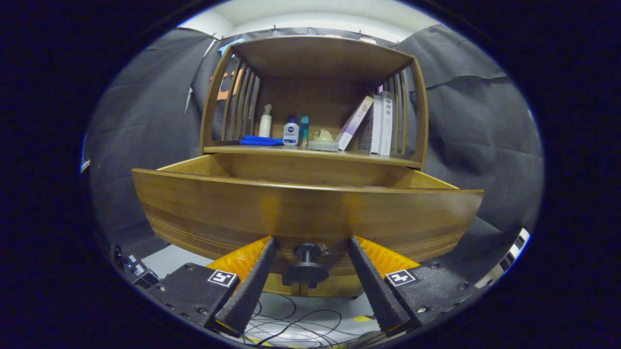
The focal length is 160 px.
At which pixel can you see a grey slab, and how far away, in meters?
(323, 147), 0.349 meters

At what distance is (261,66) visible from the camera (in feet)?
1.369

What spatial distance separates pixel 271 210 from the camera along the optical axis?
134mm

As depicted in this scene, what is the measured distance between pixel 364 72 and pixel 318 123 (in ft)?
1.056

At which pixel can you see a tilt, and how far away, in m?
[355, 122], 0.465 m

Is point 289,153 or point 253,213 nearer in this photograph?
point 253,213

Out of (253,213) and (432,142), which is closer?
(253,213)

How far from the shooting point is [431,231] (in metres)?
0.151

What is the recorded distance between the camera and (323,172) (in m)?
0.402

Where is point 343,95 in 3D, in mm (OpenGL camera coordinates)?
(124, 409, -591)

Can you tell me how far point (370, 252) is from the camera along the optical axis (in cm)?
11.1

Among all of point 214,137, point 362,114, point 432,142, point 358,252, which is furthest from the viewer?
point 214,137

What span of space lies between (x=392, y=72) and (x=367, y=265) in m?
0.629

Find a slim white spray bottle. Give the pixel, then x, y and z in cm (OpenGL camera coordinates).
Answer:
(265, 121), at (-20.3, 25.7, -58.4)

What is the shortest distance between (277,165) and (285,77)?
0.497 meters

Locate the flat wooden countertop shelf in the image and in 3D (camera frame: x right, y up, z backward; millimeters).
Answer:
(271, 150), at (-94, 66, -328)

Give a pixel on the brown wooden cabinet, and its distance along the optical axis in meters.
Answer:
[320, 63], 0.407 meters

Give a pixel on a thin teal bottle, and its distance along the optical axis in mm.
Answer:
(303,130), 610 mm

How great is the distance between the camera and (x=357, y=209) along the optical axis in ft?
0.446

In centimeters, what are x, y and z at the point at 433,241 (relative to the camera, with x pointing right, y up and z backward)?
(17.5, -11.0, -15.8)

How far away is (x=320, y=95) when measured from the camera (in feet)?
1.947

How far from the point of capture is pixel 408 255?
0.161 m

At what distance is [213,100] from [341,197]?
1.342 feet
